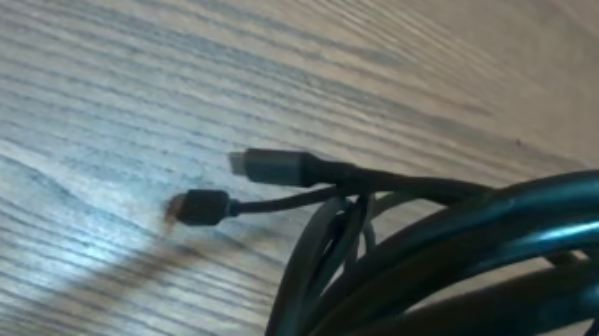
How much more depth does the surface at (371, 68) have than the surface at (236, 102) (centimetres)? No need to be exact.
approx. 4 cm
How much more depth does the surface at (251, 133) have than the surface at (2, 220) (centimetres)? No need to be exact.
approx. 6 cm
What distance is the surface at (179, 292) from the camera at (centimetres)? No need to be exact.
approx. 24 cm
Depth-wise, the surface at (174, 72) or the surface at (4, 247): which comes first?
the surface at (4, 247)
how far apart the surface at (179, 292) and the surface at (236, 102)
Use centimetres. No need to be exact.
approx. 9 cm
